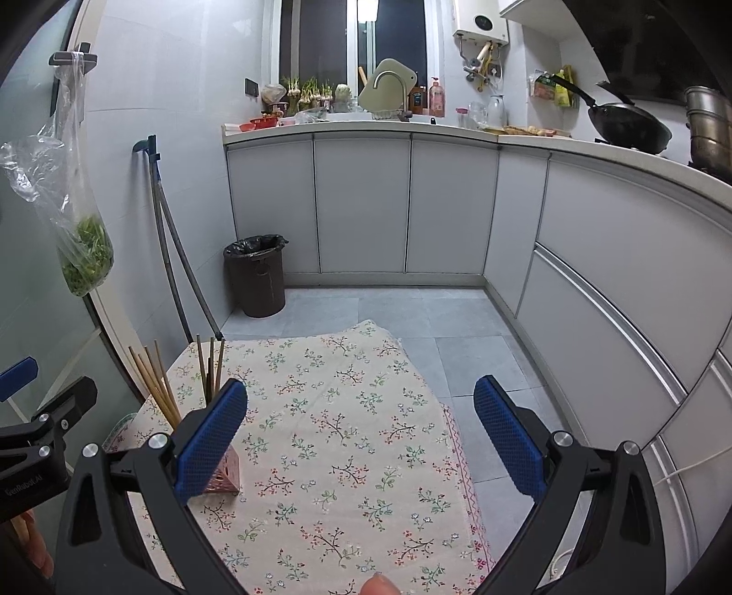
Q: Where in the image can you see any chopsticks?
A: (155,379)
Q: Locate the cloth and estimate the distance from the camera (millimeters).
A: (356,435), 424 millimeters
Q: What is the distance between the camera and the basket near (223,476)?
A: 296 millimeters.
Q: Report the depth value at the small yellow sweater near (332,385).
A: I'd need a view that shows the small yellow sweater, and this one doesn't.
